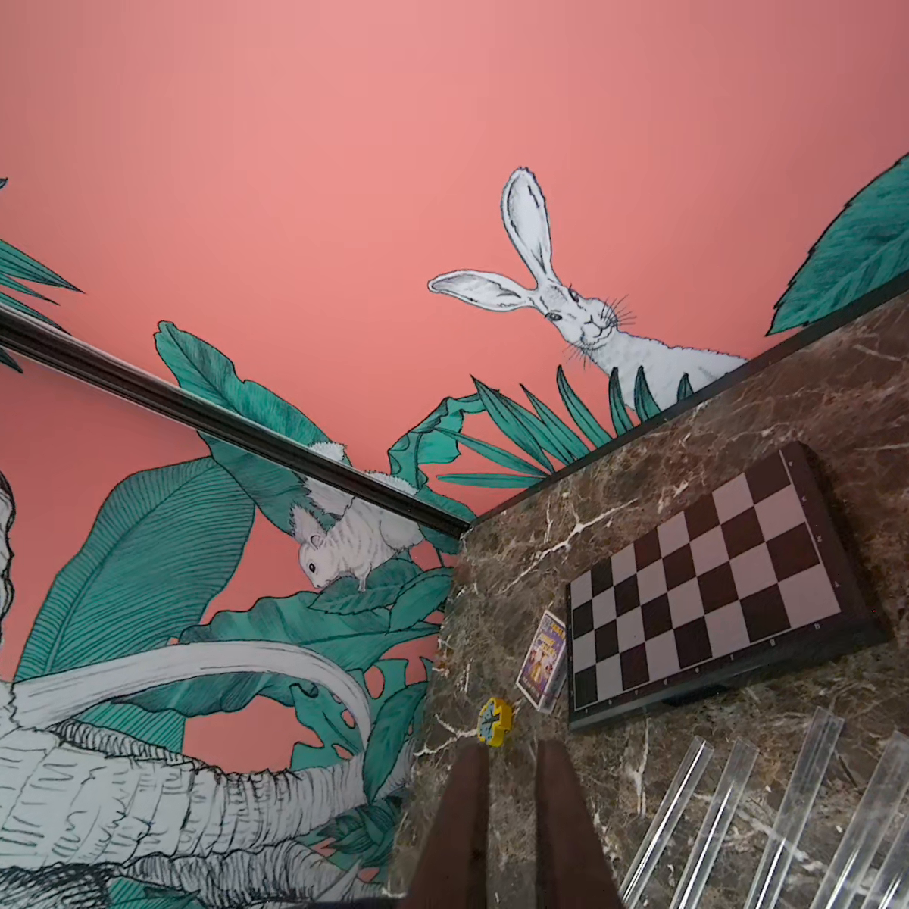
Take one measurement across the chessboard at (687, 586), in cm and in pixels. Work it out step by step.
Actual size ≈ 14.3 cm
Edges: (661, 524), (730, 686)
Size in pixels = √((730 − 661)² + (686 − 524)²) = 176 px
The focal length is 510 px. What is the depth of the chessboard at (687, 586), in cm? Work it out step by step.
Distance from the camera = focal length × actual size ÷ size in pixels = 510 × 14.3 ÷ 176 = 41.4 cm
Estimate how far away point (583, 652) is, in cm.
50.5
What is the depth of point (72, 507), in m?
0.694
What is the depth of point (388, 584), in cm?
90.2
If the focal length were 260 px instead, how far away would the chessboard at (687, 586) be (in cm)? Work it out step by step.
Distance from the camera = focal length × actual size ÷ size in pixels = 260 × 14.3 ÷ 176 = 21.1 cm
